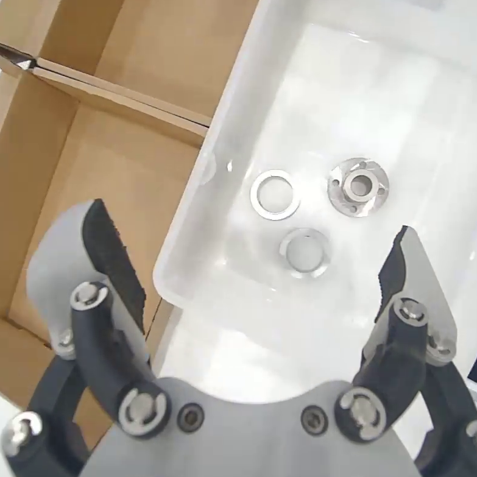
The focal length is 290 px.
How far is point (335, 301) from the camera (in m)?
0.283
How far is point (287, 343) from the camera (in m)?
0.213
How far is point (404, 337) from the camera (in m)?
0.075
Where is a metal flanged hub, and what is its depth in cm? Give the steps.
Location: (357, 185)
Edges: (328, 187), (388, 187)
Size in pixels = 388 - 328 = 60 px
Real size ~ 5.5 cm
Distance = focal length * real size / size in pixels = 290 * 5.5 / 60 = 26.6 cm
